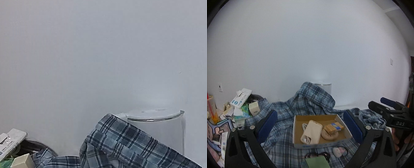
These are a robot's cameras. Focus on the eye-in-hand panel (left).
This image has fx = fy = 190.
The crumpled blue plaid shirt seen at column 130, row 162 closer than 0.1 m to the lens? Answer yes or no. No.
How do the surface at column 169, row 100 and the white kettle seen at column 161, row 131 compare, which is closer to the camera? white kettle seen at column 161, row 131
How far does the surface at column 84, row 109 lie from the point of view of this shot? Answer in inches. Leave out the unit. 23.3
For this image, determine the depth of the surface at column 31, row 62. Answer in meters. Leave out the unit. 0.674
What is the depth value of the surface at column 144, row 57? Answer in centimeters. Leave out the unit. 49.4
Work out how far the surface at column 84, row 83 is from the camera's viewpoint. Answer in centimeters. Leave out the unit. 58.1
